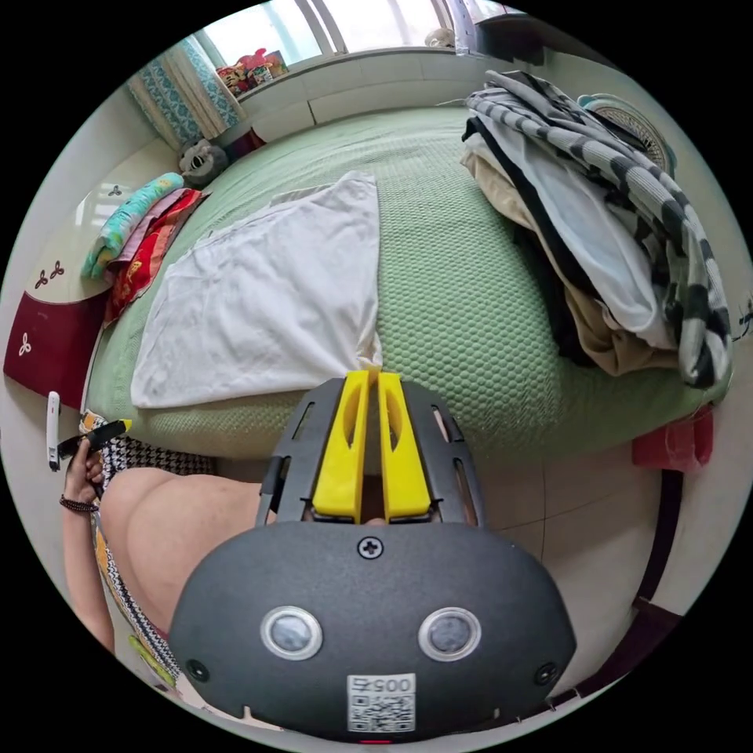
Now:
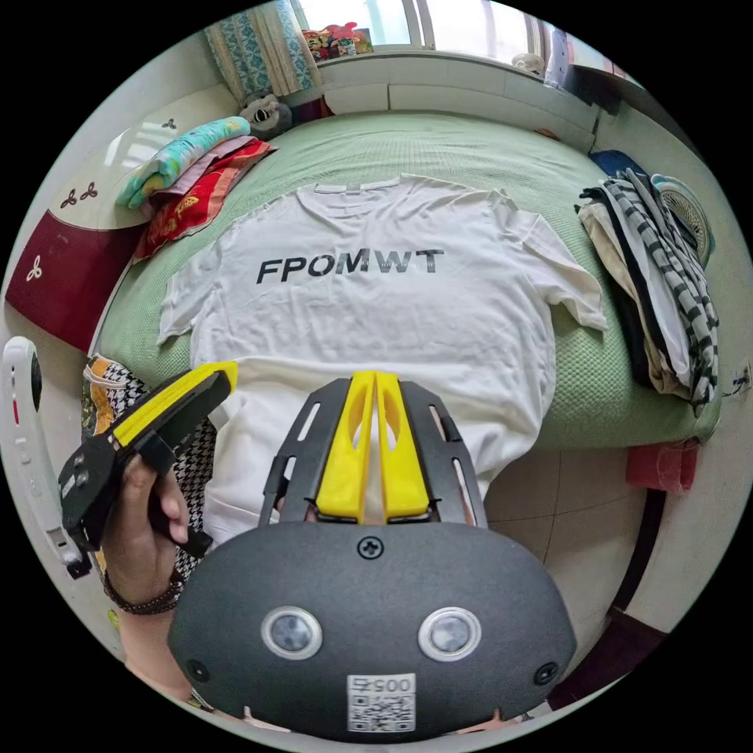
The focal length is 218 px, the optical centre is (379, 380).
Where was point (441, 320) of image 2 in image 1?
[256, 348]
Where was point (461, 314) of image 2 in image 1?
[273, 335]
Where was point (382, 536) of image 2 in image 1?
on the gripper
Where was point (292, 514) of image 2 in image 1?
on the gripper
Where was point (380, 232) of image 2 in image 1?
[233, 270]
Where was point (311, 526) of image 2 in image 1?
on the gripper
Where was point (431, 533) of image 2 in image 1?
on the gripper
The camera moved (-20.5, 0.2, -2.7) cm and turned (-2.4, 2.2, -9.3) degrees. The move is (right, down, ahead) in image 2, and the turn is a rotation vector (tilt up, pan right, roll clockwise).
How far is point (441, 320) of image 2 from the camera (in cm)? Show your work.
Same point in image 1: (256, 348)
Lens distortion: too large to triangulate
Depth by eye ≈ 23.7 cm
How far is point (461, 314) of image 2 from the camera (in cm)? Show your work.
Same point in image 1: (273, 335)
Lens distortion: too large to triangulate
Depth by eye ≈ 23.5 cm
